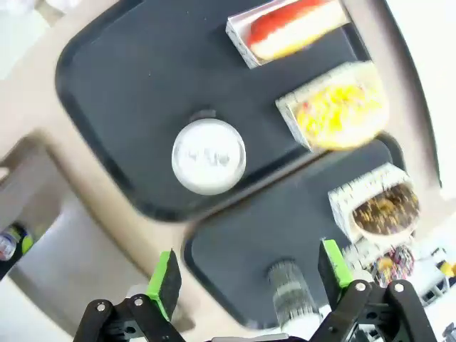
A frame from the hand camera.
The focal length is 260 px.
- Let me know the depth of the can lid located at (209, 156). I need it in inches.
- The camera is 6.7 inches from the can lid located at (209, 156).
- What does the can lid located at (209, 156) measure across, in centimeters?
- Around 5.1 centimeters, I'd say.
